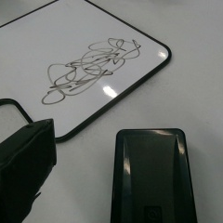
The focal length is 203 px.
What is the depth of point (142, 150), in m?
0.14
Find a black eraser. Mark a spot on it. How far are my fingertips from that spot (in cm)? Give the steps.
Where the fingertips would meet: pixel (143, 123), depth: about 11.2 cm
Black eraser: pixel (150, 177), depth: about 12.7 cm
Ahead = object depth - fingertip depth = 12.7 - 11.2 = 1.5 cm
Right of the fingertips: about 0.5 cm
Down from the fingertips: about 3.5 cm
Total distance = sqrt(ahead^2 + right^2 + down^2) = sqrt(1.5^2 + 0.5^2 + 3.5^2) = 3.8 cm
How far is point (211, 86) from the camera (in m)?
0.20
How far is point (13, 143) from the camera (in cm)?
6.8
